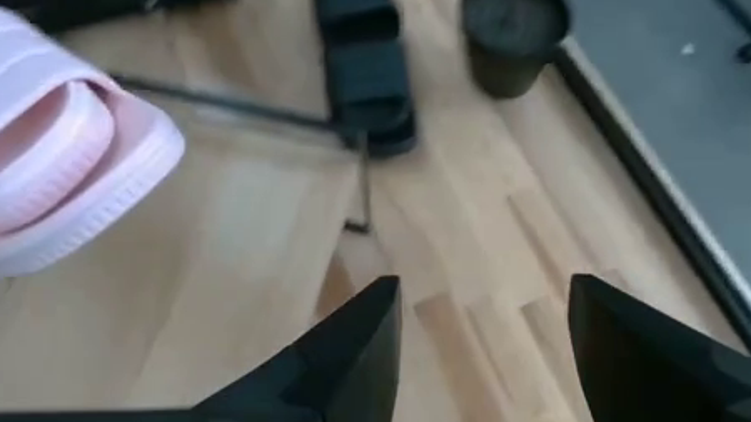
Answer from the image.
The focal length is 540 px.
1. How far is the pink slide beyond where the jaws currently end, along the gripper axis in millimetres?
113 millimetres
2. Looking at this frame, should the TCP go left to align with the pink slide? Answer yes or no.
yes
